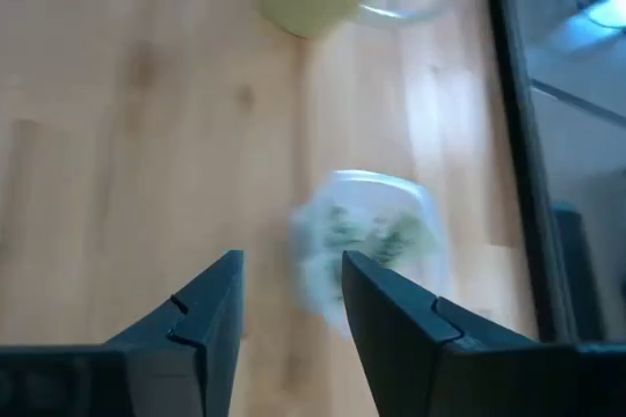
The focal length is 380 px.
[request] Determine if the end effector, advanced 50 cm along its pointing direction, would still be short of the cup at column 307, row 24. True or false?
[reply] false
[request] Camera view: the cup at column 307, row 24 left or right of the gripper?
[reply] right
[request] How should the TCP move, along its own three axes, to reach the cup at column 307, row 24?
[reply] right: 1.9 cm, up: 8.3 cm, forward: 20.3 cm
